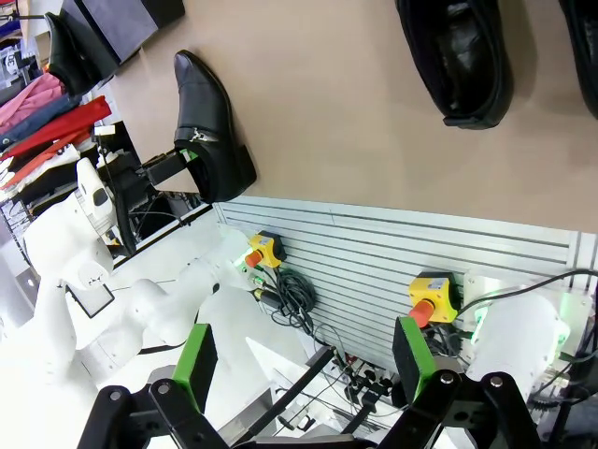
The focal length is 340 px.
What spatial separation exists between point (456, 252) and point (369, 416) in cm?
73.7

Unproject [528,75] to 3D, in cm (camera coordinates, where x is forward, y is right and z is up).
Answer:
(22.9, 20.0, 13.7)

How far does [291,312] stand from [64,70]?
953 mm

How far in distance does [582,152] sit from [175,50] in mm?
650

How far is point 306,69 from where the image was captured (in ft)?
1.296

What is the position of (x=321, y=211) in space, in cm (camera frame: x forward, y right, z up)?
(74.2, 4.6, 4.1)

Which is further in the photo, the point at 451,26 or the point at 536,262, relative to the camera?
the point at 536,262

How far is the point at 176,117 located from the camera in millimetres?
677

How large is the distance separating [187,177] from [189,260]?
0.534 metres

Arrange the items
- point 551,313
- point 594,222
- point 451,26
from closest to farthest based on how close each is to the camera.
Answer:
point 451,26 < point 594,222 < point 551,313

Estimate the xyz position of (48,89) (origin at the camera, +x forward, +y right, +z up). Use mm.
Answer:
(1403, -1417, 791)

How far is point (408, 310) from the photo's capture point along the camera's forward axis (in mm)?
717

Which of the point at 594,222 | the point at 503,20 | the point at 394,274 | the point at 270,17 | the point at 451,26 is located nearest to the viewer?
the point at 451,26

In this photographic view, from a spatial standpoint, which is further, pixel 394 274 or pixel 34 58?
pixel 34 58

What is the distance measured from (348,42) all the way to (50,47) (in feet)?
2.502

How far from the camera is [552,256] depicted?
0.418m

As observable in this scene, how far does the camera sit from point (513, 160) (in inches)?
11.17

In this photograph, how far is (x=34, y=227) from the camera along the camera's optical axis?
419 millimetres

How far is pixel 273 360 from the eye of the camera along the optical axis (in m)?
1.237

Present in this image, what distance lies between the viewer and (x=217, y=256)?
968mm

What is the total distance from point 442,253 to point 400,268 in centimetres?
11.6

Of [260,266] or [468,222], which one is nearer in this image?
[468,222]

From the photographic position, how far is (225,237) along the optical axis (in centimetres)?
104.2
